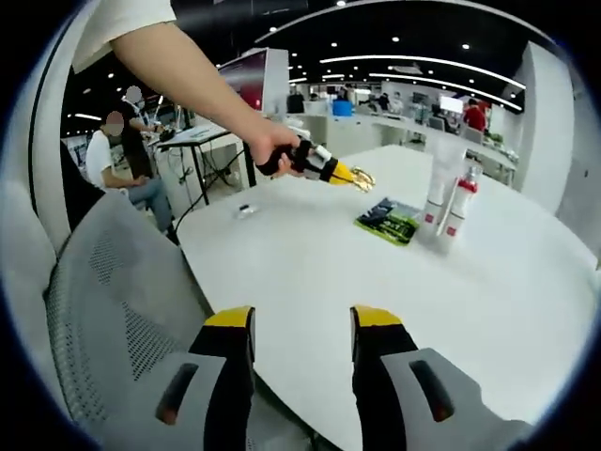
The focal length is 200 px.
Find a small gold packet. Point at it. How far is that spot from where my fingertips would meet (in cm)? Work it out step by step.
Where the fingertips would meet: pixel (318, 303), depth ~ 12.8 cm
Small gold packet: pixel (363, 180), depth ~ 38.8 cm
Ahead = object depth - fingertip depth = 38.8 - 12.8 = 26.0 cm
Right of the fingertips ~ 11.5 cm
Down from the fingertips ~ -13.9 cm
Total distance = sqrt(ahead**2 + right**2 + down**2) = sqrt(26.0**2 + 11.5**2 + (-13.9)**2) = 31.6 cm
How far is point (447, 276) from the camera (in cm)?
24.6
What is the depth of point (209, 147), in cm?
159.5
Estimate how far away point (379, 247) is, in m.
0.316
